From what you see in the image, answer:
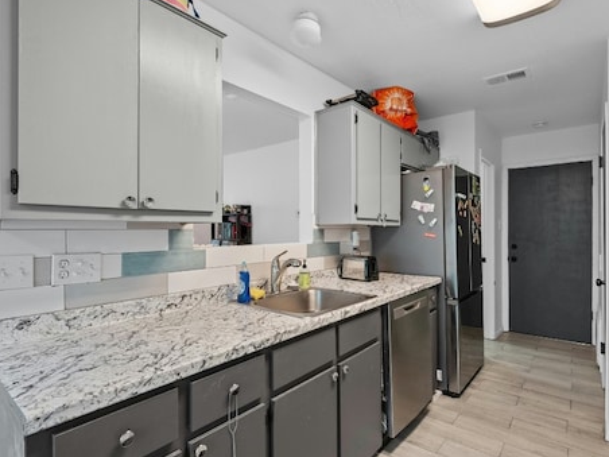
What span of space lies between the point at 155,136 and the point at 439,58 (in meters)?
2.12

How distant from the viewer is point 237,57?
6.91 ft

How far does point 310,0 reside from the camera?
1913mm

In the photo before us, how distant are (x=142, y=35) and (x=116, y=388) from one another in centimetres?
119

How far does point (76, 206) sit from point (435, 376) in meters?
2.71

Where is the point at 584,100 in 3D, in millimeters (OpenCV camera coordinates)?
(2590, -1184, 3253)

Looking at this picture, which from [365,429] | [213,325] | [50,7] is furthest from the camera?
[365,429]

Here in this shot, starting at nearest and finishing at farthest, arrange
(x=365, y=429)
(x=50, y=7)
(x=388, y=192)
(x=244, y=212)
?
(x=50, y=7), (x=365, y=429), (x=388, y=192), (x=244, y=212)

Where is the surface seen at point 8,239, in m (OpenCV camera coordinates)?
(-1.02, 0.04, 1.26)

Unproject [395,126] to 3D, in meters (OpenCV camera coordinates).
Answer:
(0.76, -0.85, 2.96)

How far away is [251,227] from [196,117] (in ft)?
15.8

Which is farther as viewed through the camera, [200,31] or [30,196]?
[200,31]

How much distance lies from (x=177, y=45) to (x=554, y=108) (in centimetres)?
366

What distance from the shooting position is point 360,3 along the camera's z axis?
193cm

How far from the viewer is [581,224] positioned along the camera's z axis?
4.06 metres

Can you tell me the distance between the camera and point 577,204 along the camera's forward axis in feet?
13.5

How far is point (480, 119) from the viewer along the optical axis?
3.71 metres

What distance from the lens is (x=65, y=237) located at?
1383mm

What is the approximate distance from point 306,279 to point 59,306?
4.30 ft

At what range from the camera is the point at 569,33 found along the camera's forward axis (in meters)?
2.18

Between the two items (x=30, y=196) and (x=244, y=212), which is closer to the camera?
(x=30, y=196)

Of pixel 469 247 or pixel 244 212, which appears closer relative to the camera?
pixel 469 247

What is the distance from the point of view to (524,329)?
4389mm
